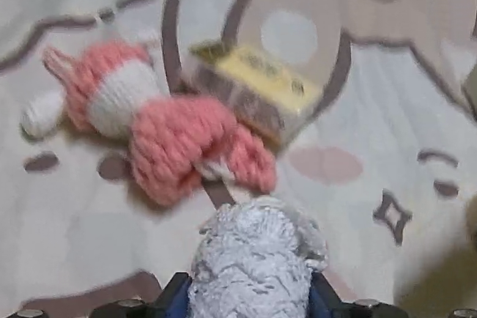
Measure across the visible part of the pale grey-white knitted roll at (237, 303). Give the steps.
Real span ≈ 3.4 cm
Edge pixels: (188, 295), (306, 315)
Span in the image = sqrt((306 - 188)^2 + (315 - 295)^2) = 120 px
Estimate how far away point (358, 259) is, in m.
0.238
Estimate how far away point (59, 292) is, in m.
0.193
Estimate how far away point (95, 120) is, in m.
0.231
